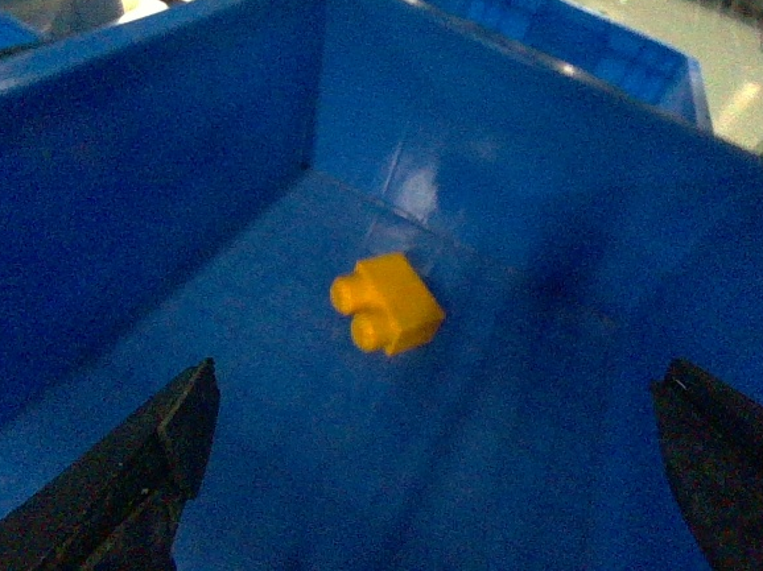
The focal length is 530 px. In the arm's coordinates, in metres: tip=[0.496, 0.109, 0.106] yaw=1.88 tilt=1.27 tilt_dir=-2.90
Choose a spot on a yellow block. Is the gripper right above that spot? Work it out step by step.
Yellow block: pixel (388, 306)
Going straight down, the gripper lands: below the image
Error right in the image: about 0.030 m
Error up in the image: about 0.163 m
Image right, in the arm's axes = (cos(yaw), sin(yaw)) = (cos(1.88), sin(1.88)) = (-0.304, 0.953)
Image up, in the arm's axes = (-sin(yaw), cos(yaw)) = (-0.953, -0.304)
Move = error right * image right + error up * image up = 0.030 * (-0.304, 0.953) + 0.163 * (-0.953, -0.304) = (-0.164, -0.021) m
New position = tip + move = (0.496, 0.109) + (-0.164, -0.021) = (0.332, 0.088) m
Length of the move = sqrt((-0.164)^2 + (-0.021)^2) = 0.165 m
Lined up (within 0.02 m)? 0.165 >= 0.02, so no
